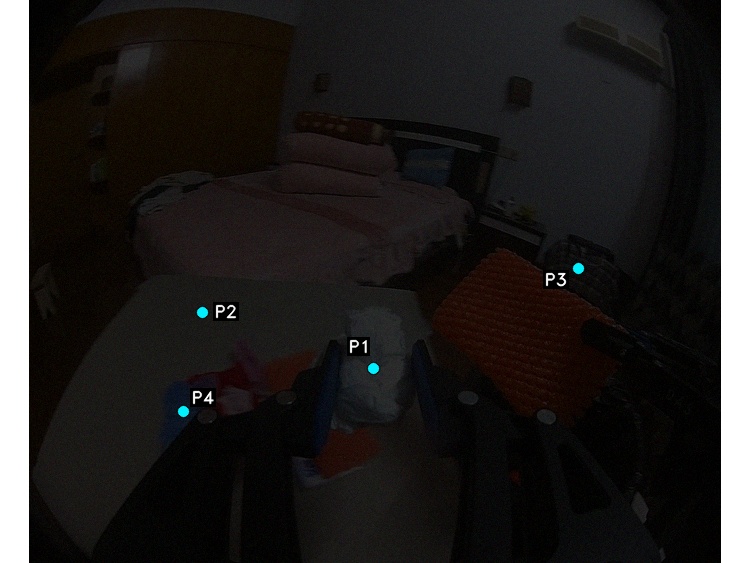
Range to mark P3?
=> roughly 1.474m
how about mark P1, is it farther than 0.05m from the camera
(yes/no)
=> yes
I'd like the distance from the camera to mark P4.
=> roughly 0.174m
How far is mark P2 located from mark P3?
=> roughly 2.035m
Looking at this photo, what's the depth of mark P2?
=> roughly 0.385m
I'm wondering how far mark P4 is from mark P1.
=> roughly 0.202m
